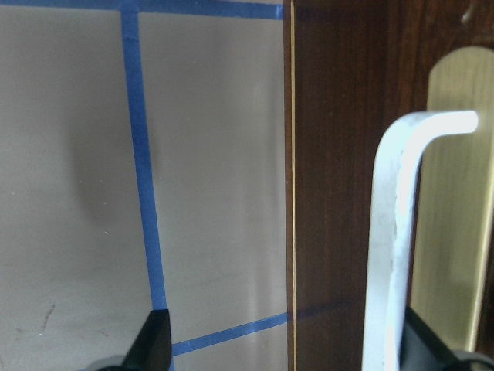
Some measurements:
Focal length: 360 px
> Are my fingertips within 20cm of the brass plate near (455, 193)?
yes
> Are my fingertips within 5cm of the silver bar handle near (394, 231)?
no
